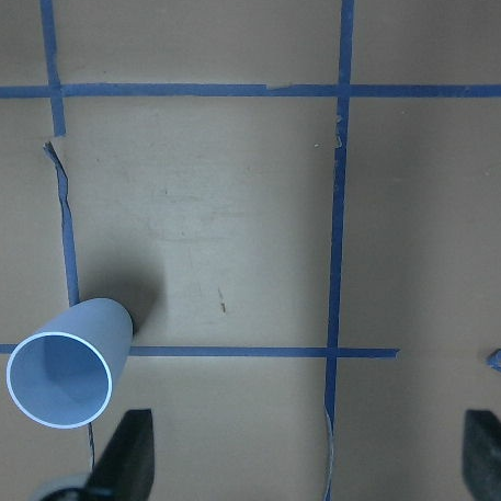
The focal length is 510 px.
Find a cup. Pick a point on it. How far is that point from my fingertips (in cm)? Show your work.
Where the fingertips would meet: at (304, 422), depth ≈ 16.0 cm
Cup: at (63, 372), depth ≈ 43.5 cm
Ahead = object depth − fingertip depth = 43.5 − 16.0 = 27.5 cm
Right of the fingertips ≈ -18.5 cm
Down from the fingertips ≈ 5.6 cm
Total distance = √(ahead² + right² + down²) = √(27.5² + (-18.5)² + 5.6²) = 33.6 cm
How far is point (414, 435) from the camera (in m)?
0.502
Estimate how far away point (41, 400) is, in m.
0.399
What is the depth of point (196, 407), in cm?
49.8
